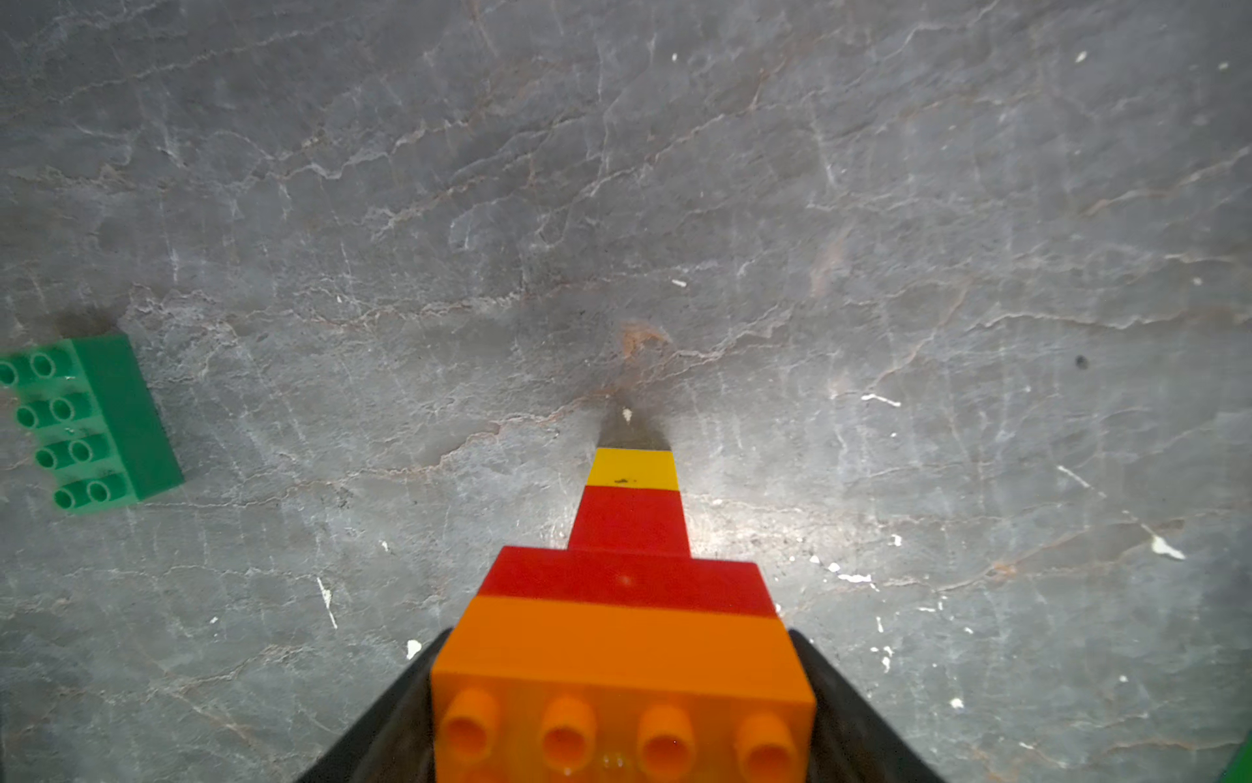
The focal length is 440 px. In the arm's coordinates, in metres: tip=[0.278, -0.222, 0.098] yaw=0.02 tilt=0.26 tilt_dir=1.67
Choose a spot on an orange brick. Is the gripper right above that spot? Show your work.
Orange brick: at (623, 735)
Where the gripper would land: (621, 644)
Error right in the picture ≈ 0.001 m
Error up in the picture ≈ 0.005 m (as if seen from straight overhead; perspective puts the point's pixel below the landing spot)
Picture right, in the arm's axes = (cos(yaw), sin(yaw)) = (cos(0.02), sin(0.02)) = (1.000, 0.020)
Picture up, in the arm's axes = (-sin(yaw), cos(yaw)) = (-0.020, 1.000)
Move = error right · picture right + error up · picture up = 0.001 · (1.000, 0.020) + 0.005 · (-0.020, 1.000) = (0.001, 0.005) m
Goal = tip + move = (0.278, -0.222) + (0.001, 0.005) = (0.279, -0.217) m
Distance to move = √(0.001² + 0.005²) = 0.005 m
Lined up (within 0.02 m)? 0.005 < 0.02, so yes
